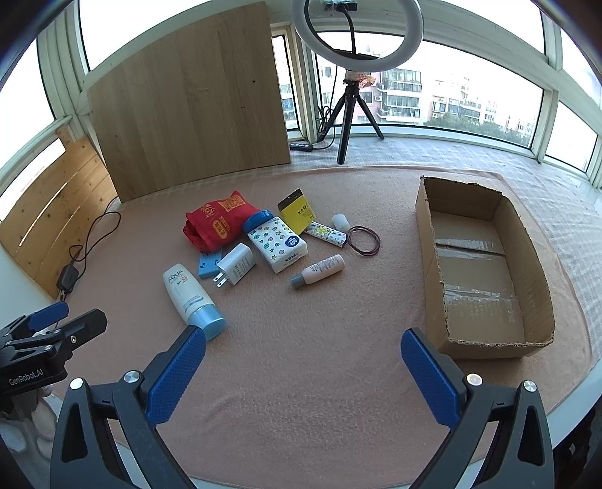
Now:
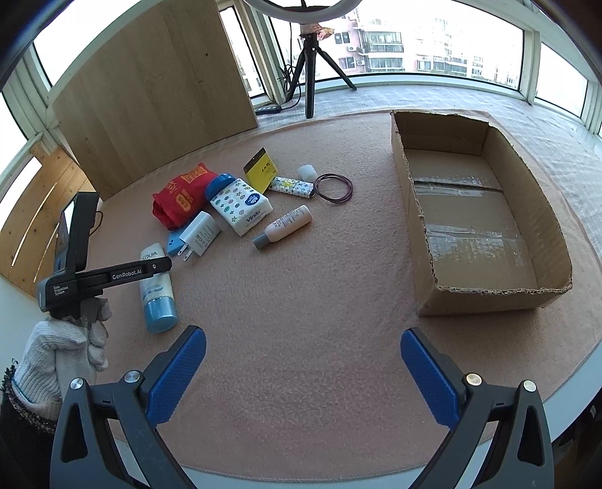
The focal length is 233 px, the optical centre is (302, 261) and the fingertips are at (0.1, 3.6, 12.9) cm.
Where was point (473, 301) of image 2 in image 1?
[473, 350]
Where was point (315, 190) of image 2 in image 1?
[348, 240]
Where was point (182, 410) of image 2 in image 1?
[205, 426]
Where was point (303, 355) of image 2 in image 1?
[330, 386]
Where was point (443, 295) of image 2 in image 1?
[452, 345]
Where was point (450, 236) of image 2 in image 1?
[457, 295]
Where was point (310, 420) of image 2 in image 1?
[332, 440]
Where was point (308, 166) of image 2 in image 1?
[341, 216]
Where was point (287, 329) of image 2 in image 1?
[318, 363]
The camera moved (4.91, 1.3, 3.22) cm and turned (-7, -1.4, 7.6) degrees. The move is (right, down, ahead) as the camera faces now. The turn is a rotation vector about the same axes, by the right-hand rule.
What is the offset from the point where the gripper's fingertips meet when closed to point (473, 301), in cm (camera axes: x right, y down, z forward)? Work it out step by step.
Same point in image 1: (473, 350)
Lens distortion: too large to triangulate
Estimated depth: about 13.7 cm
Right of the camera: about 12.7 cm
Down from the camera: about 3.0 cm
Offset = (right, down, depth) - fingertips = (12.7, 3.0, 13.7) - (0.1, 3.6, 12.9) = (12.6, -0.6, 0.8) cm
Between the fingers? no
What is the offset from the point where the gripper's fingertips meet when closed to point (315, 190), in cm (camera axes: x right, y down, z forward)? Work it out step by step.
Same point in image 1: (348, 240)
Lens distortion: small
With the camera's turn undone = (348, 240) rotated by (7, 1.4, -7.6) degrees = (350, 204)
Shift in x = 350 - 315 = 35 px
Pixels from centre = 350 - 302 = 48 px
Depth = (focal length * move right - pixels from centre * move ahead) / shift = (233 * 4.91 - 48 * 3.22) / 35 = (1144.03 - 154.56) / 35 = 989.47 / 35 = 28.3 cm
Right of the camera: about 1.7 cm
Down from the camera: about -9.0 cm
Offset = (right, down, depth) - fingertips = (1.7, -9.0, 28.3) - (0.1, 3.6, 12.9) = (1.6, -12.6, 15.4) cm
Between the fingers? no
